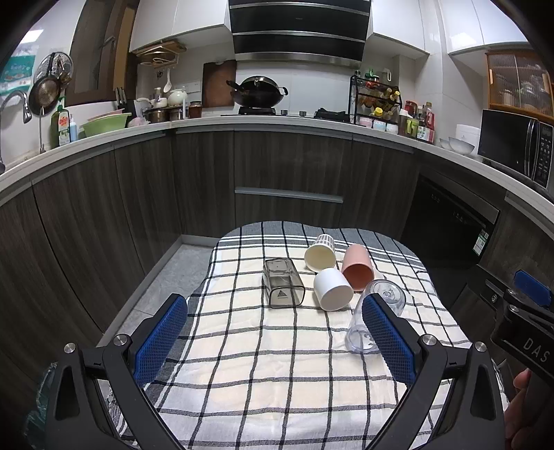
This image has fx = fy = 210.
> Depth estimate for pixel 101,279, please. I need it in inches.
About 24.6 inches from the camera.
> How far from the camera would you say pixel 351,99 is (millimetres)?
About 1234 millimetres.
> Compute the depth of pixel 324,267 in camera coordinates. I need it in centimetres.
Around 48.1 centimetres.
